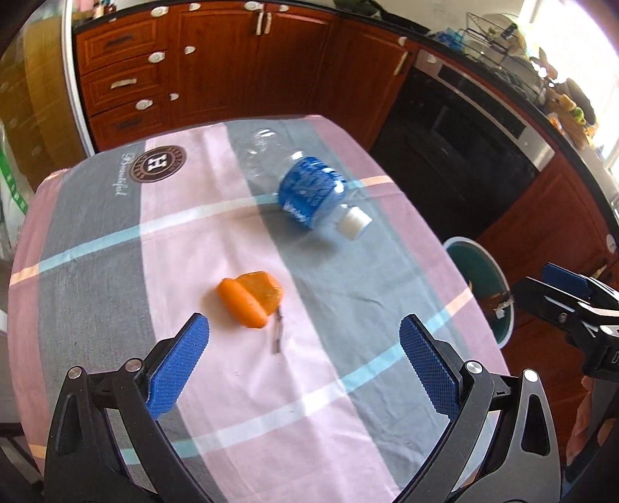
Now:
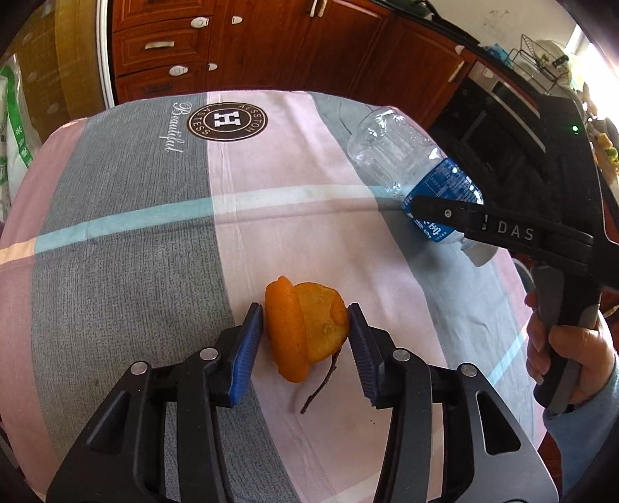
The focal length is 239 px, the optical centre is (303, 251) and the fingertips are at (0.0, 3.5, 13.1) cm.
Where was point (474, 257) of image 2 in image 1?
[347, 233]
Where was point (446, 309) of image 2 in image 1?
[316, 287]
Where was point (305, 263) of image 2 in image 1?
[193, 262]
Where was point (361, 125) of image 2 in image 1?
[243, 147]
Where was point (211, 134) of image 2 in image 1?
[145, 177]
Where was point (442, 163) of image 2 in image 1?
[299, 163]
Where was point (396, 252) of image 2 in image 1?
[269, 244]
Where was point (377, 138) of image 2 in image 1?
[259, 155]
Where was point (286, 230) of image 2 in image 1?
[184, 240]
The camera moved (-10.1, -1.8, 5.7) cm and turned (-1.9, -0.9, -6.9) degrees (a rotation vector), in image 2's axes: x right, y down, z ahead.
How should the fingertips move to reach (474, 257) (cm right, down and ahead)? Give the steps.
Match in image 1: (347, 233)
Lens distortion: too large to triangulate
Depth by eye ≈ 16.7 cm
Right of the camera ≈ 14.7 cm
Down from the camera ≈ 0.5 cm
From the fingertips = (right, down, depth) - fingertips = (14.7, 0.5, 16.7) - (0.0, 3.5, 13.1) = (14.7, -3.0, 3.6) cm
Between the fingers? no
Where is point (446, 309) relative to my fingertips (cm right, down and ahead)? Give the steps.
Match in image 1: (316, 287)
Lens distortion: too large to triangulate
Depth by eye ≈ 16.3 cm
Right of the camera ≈ 11.5 cm
Down from the camera ≈ 4.7 cm
From the fingertips = (right, down, depth) - fingertips = (11.5, 4.7, 16.3) - (0.0, 3.5, 13.1) = (11.5, 1.2, 3.2) cm
Between the fingers? no
